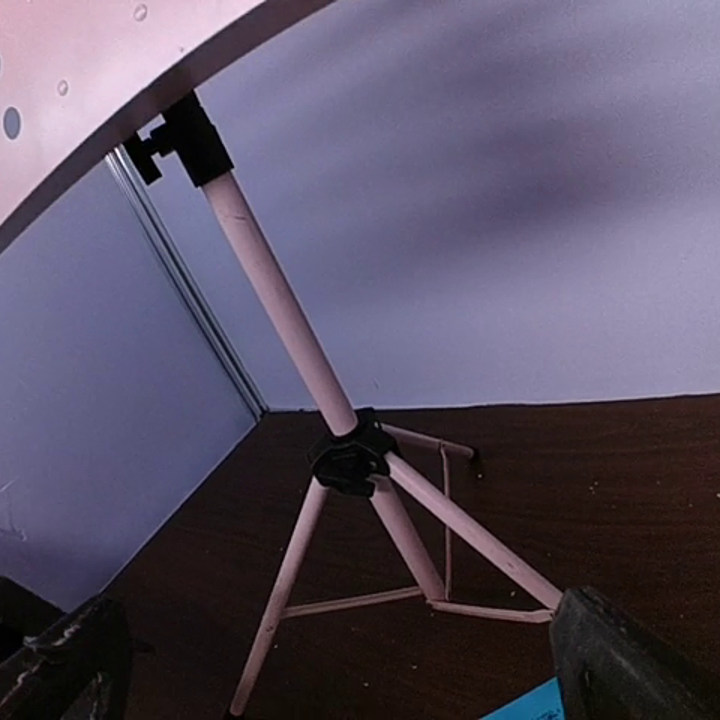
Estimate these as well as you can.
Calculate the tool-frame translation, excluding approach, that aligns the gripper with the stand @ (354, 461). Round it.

Move 1 centimeter right and 9 centimeters down.

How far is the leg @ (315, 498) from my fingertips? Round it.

24 centimeters.

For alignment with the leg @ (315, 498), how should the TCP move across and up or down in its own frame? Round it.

Go 1 centimeter left and 13 centimeters down.

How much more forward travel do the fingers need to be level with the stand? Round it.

20 centimeters.

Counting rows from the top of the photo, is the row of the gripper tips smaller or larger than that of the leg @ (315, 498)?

The row number is larger for the gripper tips.

